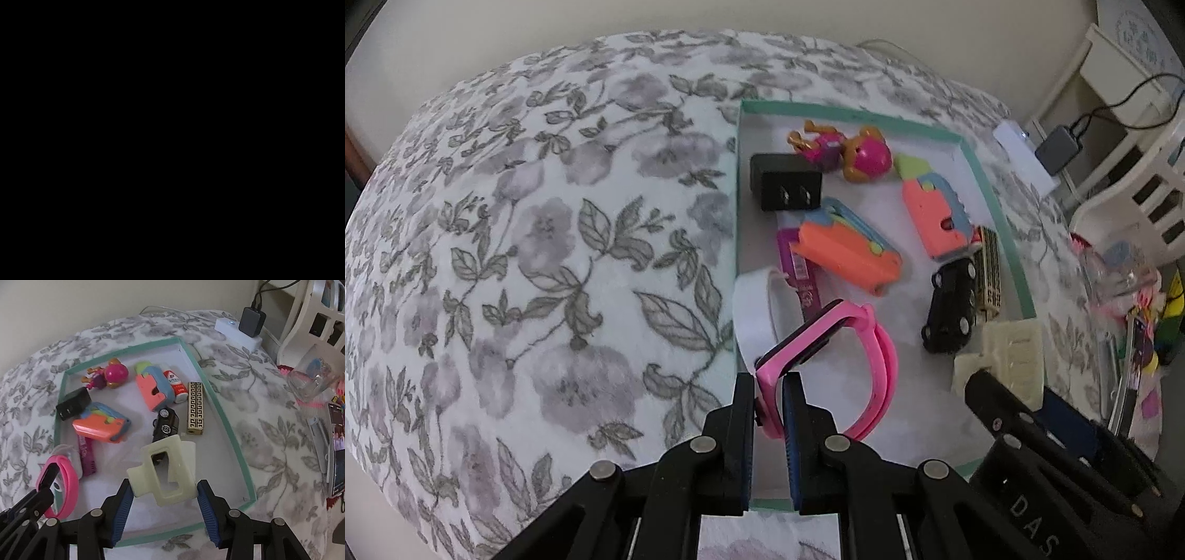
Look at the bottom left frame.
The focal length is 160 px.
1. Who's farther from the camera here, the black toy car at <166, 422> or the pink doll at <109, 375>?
That would be the pink doll.
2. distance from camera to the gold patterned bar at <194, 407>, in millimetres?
I'd say 209 millimetres.
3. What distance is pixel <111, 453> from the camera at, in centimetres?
Its depth is about 19.4 centimetres.
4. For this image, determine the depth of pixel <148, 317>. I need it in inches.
Around 15.1 inches.
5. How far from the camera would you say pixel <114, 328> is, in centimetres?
The depth is 36.2 centimetres.
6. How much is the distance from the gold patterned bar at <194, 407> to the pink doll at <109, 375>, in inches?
They're about 5.4 inches apart.
